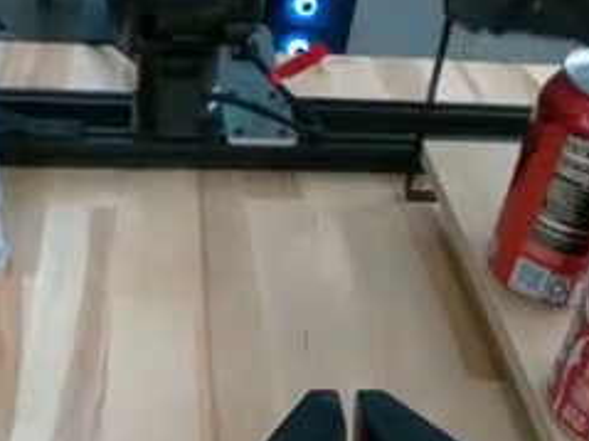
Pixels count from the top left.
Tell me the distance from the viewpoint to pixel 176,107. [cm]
Maybe 56 centimeters.

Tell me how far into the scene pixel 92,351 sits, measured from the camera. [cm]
Depth: 43 centimeters.

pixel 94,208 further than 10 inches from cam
Yes

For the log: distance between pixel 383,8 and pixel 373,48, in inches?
approx 13 inches

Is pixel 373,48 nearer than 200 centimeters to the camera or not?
No

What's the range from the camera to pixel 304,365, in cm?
44 centimeters, roughly.

